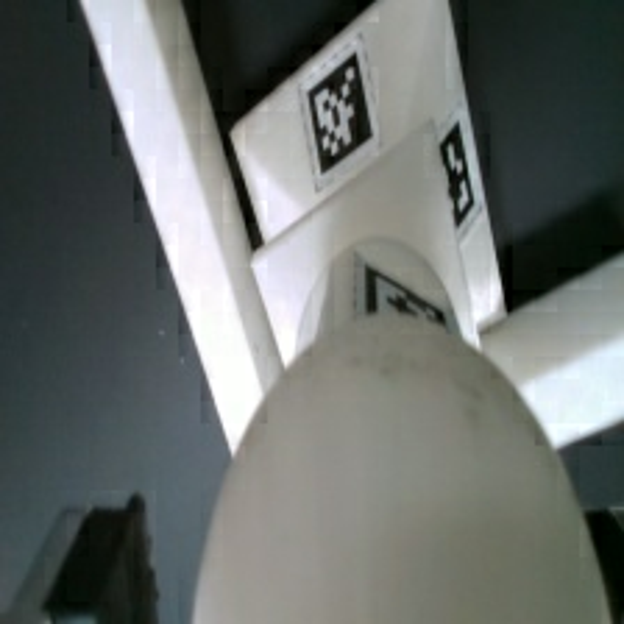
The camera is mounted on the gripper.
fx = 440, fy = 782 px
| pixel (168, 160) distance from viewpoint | 15 centimeters |
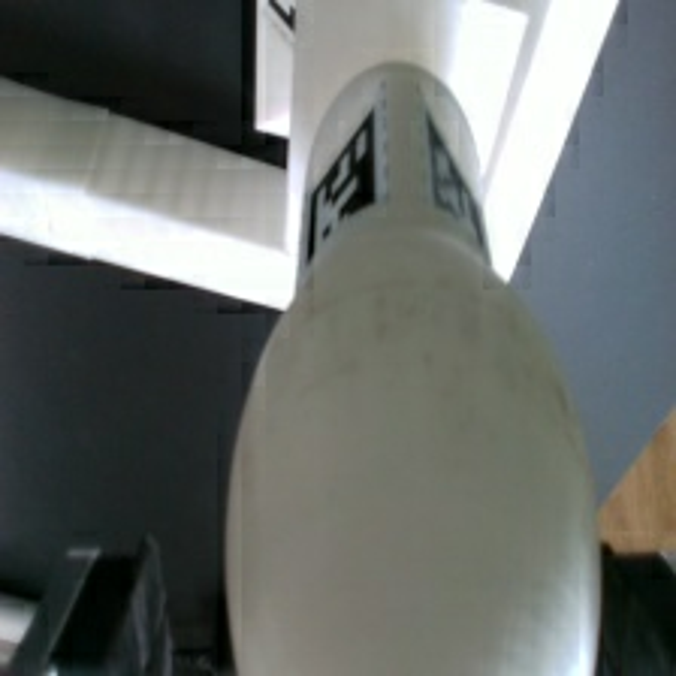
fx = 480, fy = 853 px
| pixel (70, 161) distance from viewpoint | 19 centimeters |
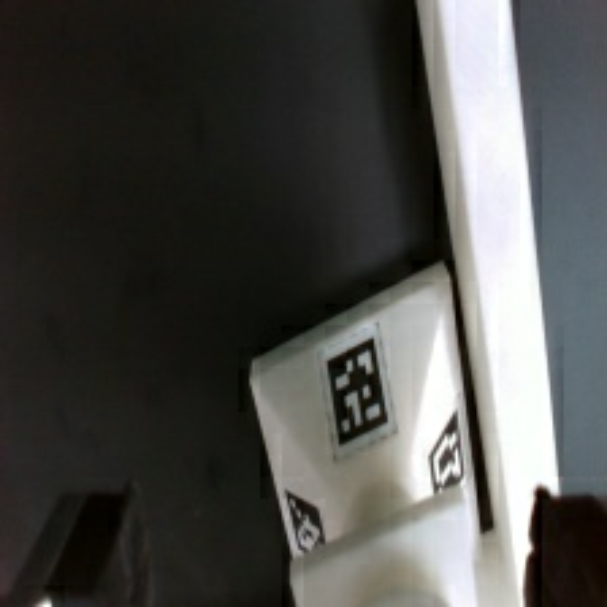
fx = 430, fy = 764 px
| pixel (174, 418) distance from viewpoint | 20 centimeters |
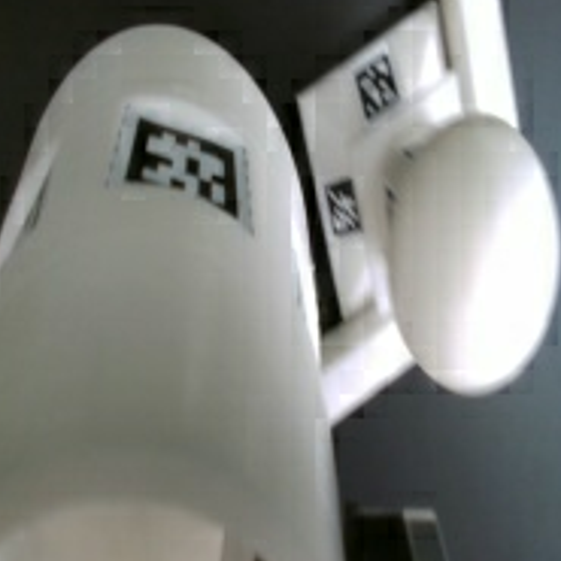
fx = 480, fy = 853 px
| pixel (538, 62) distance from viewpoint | 29 centimeters |
